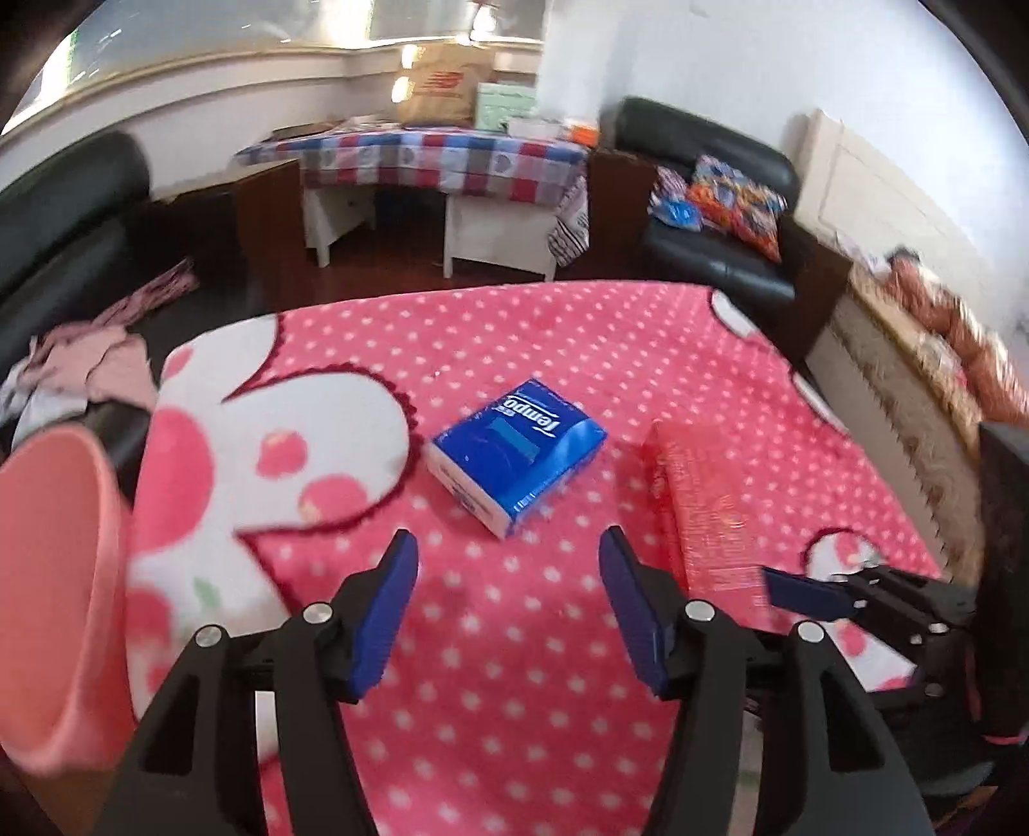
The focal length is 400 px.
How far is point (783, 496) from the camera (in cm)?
21.7
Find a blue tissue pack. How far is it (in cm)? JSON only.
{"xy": [498, 460], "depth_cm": 17.3}
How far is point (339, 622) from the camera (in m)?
0.073
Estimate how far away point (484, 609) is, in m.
0.154
